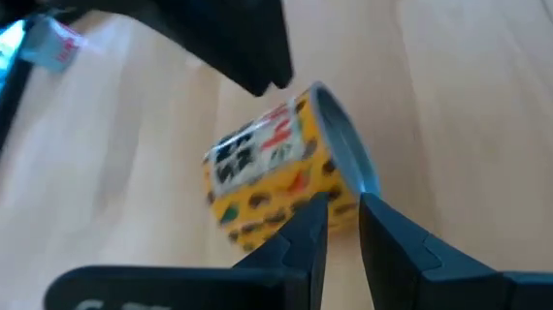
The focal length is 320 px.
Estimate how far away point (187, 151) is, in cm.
24.3
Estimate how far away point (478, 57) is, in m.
0.16
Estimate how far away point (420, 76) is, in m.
0.17
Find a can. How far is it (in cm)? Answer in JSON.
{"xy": [293, 155], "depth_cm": 11.8}
